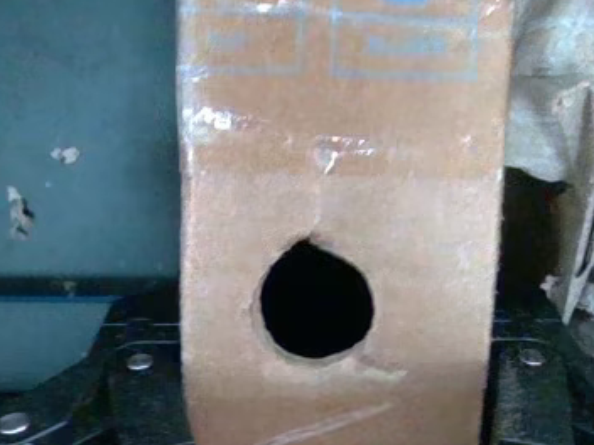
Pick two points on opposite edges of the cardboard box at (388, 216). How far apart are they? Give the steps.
Actual size ≈ 4.7 cm
Endpoints: (183, 216), (500, 216)
Size in pixels = 500 − 183 = 317 px
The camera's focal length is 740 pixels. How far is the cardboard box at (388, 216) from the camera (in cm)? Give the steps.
Depth = focal length × actual size ÷ size in pixels = 740 × 4.7 ÷ 317 = 11.0 cm
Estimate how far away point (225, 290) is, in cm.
11.1
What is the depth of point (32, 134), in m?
0.290
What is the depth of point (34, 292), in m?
0.304
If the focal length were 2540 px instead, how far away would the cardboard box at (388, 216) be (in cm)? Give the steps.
Depth = focal length × actual size ÷ size in pixels = 2540 × 4.7 ÷ 317 = 37.7 cm
